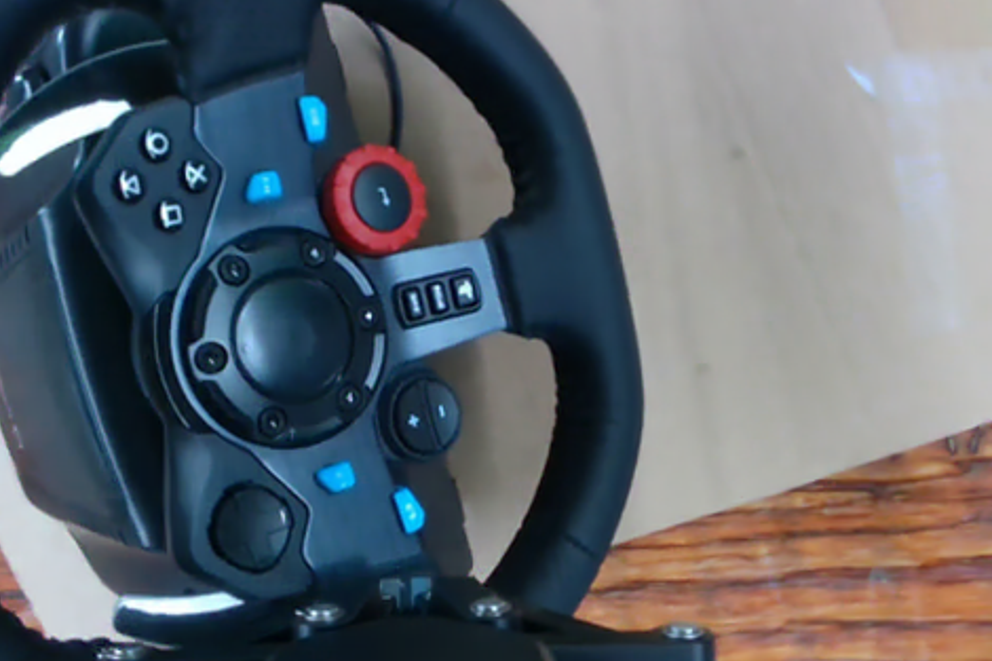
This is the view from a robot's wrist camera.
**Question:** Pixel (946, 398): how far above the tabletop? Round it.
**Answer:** 0.00 meters

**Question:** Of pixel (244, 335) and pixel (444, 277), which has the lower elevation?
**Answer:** pixel (444, 277)

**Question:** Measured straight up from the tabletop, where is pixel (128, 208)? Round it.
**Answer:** 0.20 meters

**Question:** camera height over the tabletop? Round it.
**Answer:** 0.45 meters

